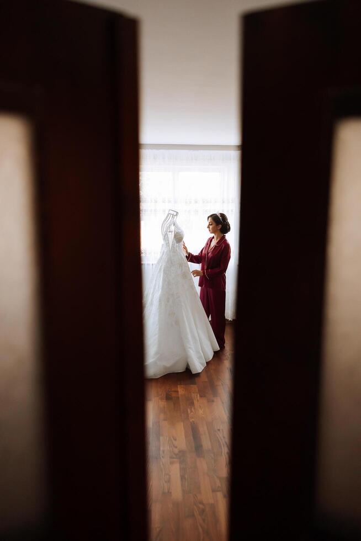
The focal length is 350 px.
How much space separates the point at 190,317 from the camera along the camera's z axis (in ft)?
11.3

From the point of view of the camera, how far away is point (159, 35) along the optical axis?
1865mm

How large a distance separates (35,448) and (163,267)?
2590 mm

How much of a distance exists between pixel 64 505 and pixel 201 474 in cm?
134

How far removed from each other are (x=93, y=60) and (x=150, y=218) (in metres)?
4.38

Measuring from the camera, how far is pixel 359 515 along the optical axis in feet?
3.18

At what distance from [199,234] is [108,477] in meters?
4.39

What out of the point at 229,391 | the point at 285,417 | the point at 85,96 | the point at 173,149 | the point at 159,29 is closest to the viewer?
the point at 85,96

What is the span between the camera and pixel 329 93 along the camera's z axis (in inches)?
31.1

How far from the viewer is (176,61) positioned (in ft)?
7.19

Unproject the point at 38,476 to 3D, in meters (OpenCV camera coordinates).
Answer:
(-0.38, 0.55, 0.92)

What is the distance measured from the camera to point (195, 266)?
571cm

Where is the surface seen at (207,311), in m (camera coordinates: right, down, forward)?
(0.32, 0.49, 4.11)

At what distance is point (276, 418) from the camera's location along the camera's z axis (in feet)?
3.13

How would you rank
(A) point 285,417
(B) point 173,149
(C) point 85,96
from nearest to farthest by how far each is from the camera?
(C) point 85,96 → (A) point 285,417 → (B) point 173,149

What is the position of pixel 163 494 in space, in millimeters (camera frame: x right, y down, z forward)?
(-93, 1240, 1914)

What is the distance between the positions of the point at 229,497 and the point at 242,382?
361mm

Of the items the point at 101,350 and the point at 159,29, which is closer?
the point at 101,350

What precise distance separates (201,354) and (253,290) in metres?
2.71

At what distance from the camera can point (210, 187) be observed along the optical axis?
5.12m

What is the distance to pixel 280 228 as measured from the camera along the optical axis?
864mm

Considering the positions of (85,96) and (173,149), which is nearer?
(85,96)

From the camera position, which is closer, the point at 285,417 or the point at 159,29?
the point at 285,417
